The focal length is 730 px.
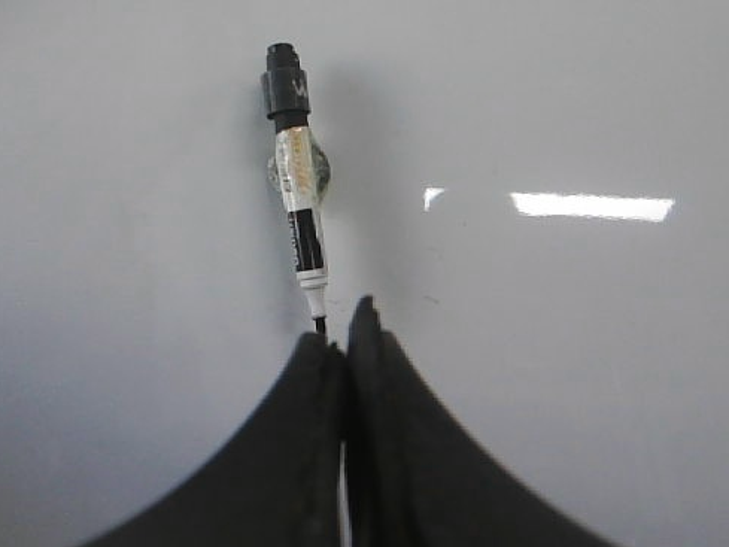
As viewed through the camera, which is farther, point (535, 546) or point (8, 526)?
point (8, 526)

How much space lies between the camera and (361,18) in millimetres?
362

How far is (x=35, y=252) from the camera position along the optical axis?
14.28 inches

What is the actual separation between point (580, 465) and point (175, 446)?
194 millimetres

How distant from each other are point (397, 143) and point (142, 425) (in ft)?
0.611

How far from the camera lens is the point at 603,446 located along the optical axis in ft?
1.176

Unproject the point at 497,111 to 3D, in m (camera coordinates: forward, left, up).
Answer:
(0.361, -0.066, 0.081)

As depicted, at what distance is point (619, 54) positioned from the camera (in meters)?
0.360

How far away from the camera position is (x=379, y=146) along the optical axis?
36.1cm

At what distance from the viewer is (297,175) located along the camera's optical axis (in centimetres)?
33.4

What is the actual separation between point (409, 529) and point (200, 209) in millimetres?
307

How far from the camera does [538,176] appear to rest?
1.182ft

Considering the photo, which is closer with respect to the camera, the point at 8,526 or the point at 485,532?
the point at 485,532

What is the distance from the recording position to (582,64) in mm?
360

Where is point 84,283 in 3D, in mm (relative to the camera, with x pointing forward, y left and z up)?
(363, 139, -5)

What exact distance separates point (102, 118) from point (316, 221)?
0.125m

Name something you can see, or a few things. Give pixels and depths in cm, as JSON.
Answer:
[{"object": "marker", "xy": [297, 167], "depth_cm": 33.4}, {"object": "whiteboard", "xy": [647, 58], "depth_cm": 36.0}]
